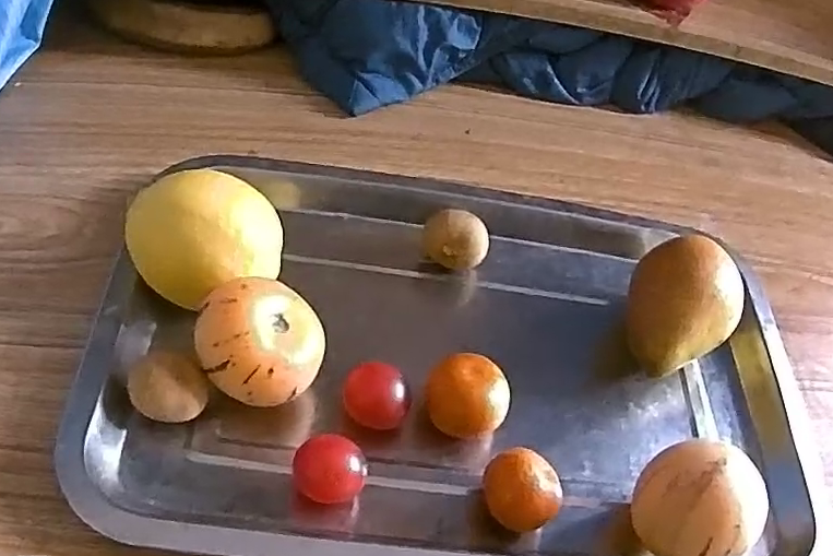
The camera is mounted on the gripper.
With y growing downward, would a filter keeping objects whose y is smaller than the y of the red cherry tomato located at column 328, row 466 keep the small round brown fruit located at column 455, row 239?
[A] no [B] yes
B
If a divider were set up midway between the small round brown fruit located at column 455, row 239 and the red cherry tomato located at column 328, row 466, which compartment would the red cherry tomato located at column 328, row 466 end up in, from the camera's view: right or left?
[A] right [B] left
B
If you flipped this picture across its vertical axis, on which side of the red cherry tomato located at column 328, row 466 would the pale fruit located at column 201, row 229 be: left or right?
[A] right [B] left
A
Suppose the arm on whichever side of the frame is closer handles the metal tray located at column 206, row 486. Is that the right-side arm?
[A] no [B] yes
A
